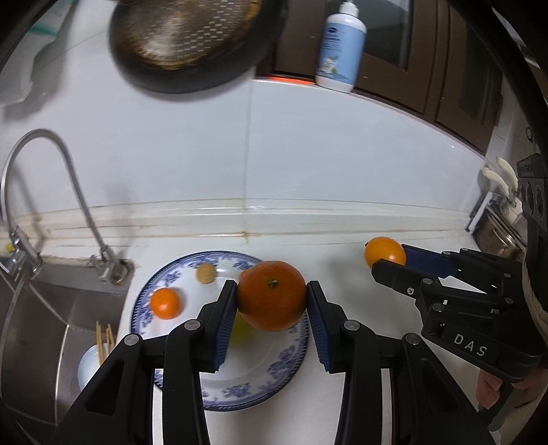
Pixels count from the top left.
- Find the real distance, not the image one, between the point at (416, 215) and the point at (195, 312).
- Approx. 48.0 cm.
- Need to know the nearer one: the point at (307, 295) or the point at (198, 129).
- The point at (307, 295).
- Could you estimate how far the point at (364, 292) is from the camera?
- Approx. 28.9 cm.
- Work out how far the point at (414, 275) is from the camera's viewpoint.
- Approx. 11.1 cm.
